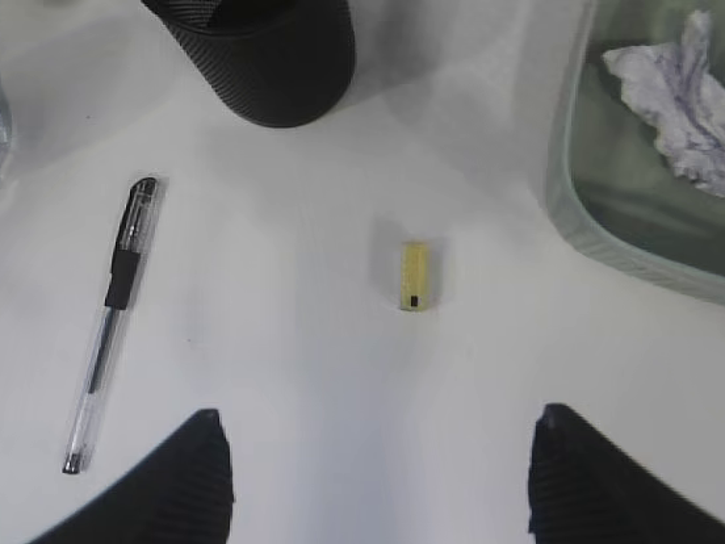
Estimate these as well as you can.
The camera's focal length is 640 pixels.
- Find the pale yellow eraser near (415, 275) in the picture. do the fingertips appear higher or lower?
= Lower
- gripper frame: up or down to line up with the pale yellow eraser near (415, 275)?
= down
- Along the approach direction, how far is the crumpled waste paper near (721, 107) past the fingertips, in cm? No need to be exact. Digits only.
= 19
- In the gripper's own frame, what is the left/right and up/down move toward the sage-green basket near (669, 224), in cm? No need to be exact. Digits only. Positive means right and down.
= (+15, +3)
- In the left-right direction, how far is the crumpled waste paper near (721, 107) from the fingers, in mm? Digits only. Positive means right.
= +158
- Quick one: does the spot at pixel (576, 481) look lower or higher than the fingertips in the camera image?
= Lower
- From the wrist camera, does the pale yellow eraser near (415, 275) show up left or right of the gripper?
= right
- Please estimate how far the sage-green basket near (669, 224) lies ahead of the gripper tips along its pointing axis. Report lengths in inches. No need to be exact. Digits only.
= 8
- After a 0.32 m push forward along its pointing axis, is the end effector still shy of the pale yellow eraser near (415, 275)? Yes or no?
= No
